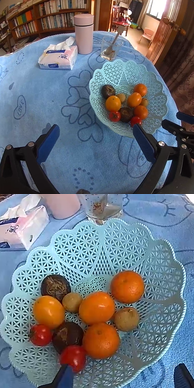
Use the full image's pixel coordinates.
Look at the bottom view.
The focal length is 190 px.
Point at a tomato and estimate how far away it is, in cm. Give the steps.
Location: (72, 356)
Edges: (62, 350), (85, 363)
Size in pixels = √((85 − 62)² + (363 − 350)²) = 26 px
Actual size ≈ 2.6 cm
Depth = focal length × actual size / size in pixels = 190 × 2.6 / 26 = 19.0 cm
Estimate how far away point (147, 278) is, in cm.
22.5
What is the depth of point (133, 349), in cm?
19.4
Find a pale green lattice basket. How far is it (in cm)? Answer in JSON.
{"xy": [99, 247], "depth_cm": 24.8}
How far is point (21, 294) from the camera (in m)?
0.226
